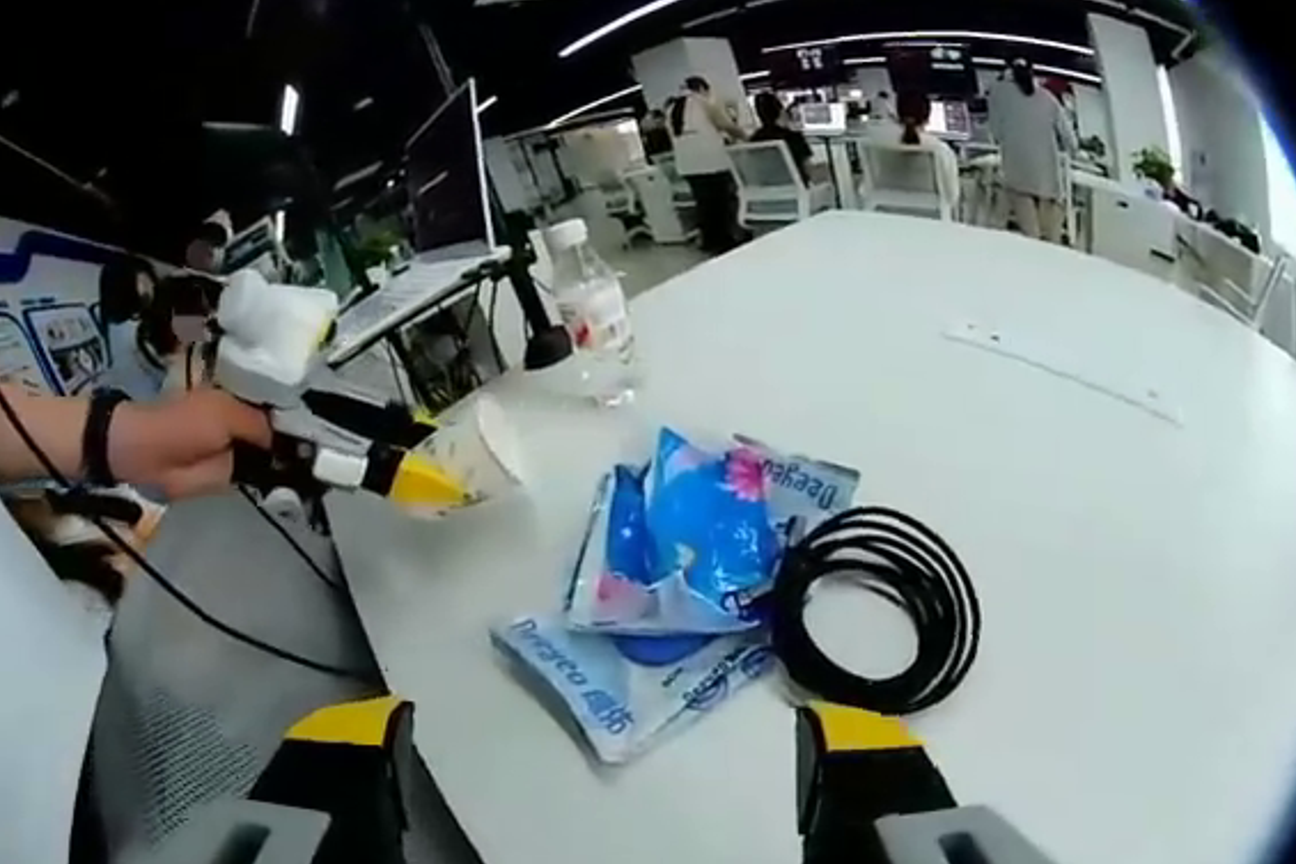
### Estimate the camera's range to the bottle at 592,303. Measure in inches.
15.6 in

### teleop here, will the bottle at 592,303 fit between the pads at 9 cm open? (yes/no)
Yes

